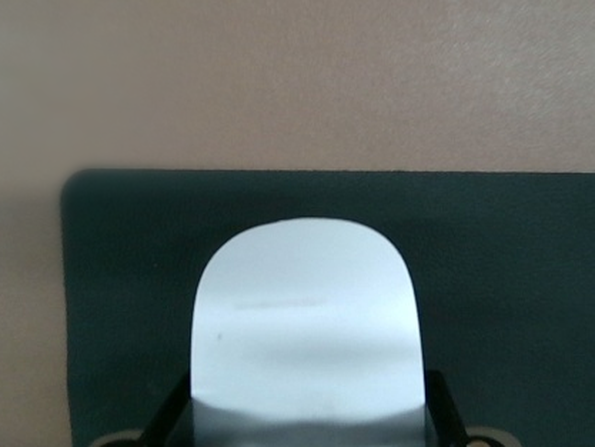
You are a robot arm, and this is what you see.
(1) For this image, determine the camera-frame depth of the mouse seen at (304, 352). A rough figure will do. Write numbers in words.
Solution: One hundred forty-three millimetres
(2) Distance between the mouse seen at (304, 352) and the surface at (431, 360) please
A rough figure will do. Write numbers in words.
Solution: Seventy-six millimetres
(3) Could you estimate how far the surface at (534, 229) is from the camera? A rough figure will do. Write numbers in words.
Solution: One hundred eighty-nine millimetres
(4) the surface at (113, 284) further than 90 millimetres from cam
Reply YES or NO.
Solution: YES
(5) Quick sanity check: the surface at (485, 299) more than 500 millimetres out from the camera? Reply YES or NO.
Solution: NO
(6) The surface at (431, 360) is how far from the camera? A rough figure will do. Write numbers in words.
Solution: Two hundred millimetres
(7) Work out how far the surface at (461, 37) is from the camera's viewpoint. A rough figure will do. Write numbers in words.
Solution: One hundred seventy-nine millimetres
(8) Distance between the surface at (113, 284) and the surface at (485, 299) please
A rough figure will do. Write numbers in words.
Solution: One hundred thirty-three millimetres
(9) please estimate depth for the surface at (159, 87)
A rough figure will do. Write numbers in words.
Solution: One hundred ninety-one millimetres
